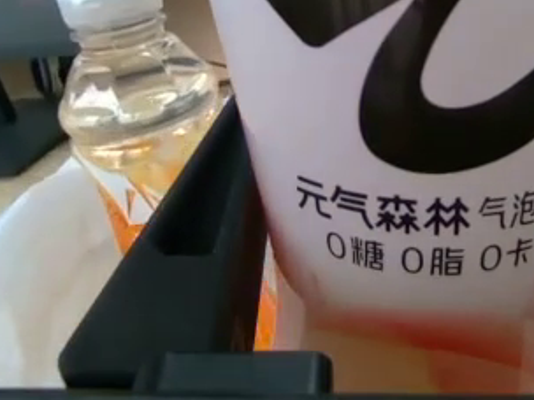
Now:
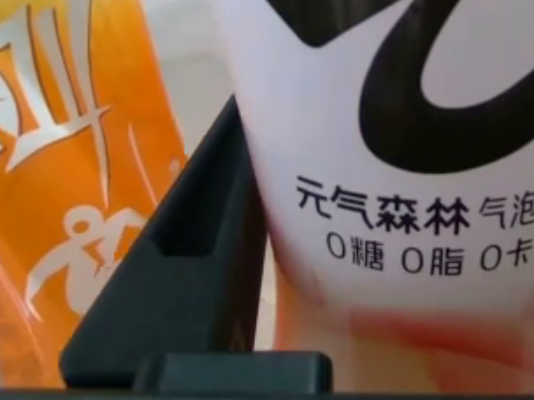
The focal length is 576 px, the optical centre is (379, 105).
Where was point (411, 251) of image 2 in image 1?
moved
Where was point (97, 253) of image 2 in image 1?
hidden
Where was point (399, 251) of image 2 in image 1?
moved
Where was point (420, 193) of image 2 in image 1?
moved
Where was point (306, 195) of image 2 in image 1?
on the gripper
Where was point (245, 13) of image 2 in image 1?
on the gripper
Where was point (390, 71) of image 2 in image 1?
on the gripper
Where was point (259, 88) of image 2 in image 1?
on the gripper
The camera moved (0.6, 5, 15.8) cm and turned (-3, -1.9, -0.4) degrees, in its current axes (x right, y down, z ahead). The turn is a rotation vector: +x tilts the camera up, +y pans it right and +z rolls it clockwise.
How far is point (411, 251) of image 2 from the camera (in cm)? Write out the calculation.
In image 1: it moved, so can't triangulate
Depth by eye ≈ 7.9 cm
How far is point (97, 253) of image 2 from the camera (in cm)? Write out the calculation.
In image 1: hidden, so can't triangulate
Depth by eye ≈ 14.5 cm
